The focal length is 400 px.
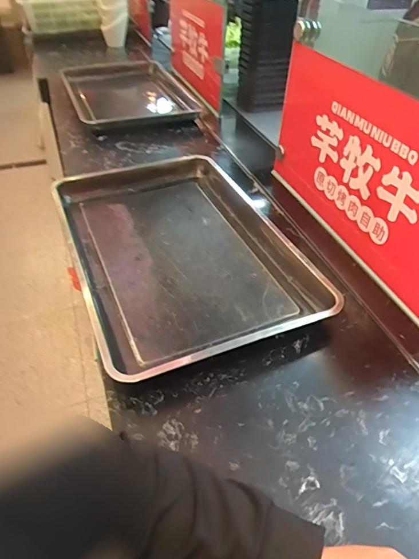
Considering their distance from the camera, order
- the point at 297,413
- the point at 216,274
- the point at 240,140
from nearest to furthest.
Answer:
the point at 297,413, the point at 216,274, the point at 240,140

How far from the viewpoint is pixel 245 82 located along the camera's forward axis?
4.084 feet

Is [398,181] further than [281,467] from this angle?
Yes

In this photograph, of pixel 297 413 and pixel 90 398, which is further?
pixel 90 398

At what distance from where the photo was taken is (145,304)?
679 mm

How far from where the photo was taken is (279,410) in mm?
556

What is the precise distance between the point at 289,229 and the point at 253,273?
0.172m

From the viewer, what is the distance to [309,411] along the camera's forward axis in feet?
1.829

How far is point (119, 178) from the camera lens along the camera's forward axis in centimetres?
91.6

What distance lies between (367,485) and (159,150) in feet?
2.962

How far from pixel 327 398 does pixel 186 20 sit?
1.310 metres

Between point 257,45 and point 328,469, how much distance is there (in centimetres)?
114.3

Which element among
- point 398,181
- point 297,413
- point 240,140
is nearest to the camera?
point 297,413

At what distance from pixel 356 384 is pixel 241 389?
17.1 cm

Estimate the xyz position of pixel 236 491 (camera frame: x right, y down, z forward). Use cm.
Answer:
(2.8, 21.6, 41.3)

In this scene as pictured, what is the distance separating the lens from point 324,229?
2.863 ft

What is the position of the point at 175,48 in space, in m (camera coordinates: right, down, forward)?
(-0.118, -0.799, 1.397)

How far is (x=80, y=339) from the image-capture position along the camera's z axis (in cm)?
185.4

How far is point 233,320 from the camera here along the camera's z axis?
67.2 cm

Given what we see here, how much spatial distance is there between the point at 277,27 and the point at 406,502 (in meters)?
1.211

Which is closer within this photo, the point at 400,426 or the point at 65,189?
the point at 400,426

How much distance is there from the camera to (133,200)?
2.985ft

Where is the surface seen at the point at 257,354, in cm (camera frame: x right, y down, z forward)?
(7.4, 11.6, 62.2)
